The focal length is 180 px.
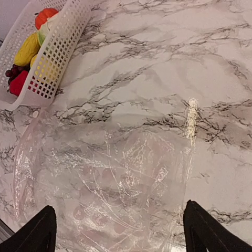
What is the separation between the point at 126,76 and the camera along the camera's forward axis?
1.054 ft

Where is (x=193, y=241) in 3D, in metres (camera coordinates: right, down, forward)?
(0.039, 0.066, 0.084)

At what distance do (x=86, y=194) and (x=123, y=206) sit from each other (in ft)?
0.239

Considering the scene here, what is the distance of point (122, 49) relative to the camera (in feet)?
1.122

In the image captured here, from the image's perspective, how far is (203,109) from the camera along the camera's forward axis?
0.251 metres

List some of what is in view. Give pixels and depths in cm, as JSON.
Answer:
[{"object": "bag", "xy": [110, 178], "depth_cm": 28.7}]

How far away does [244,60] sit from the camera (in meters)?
0.235

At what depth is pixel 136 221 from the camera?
25.2 centimetres

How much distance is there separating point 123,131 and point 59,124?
15.3 cm

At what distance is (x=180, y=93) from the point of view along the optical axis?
272 millimetres

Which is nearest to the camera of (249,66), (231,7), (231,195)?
(231,195)

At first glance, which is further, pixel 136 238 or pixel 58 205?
pixel 58 205

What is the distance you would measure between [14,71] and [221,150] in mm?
498

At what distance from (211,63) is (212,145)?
0.130m

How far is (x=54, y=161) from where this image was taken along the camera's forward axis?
1.143 feet

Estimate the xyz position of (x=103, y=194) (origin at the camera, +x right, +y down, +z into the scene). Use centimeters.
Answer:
(-3.7, 11.4, 28.7)

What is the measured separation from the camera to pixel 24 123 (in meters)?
0.426

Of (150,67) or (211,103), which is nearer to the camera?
(211,103)
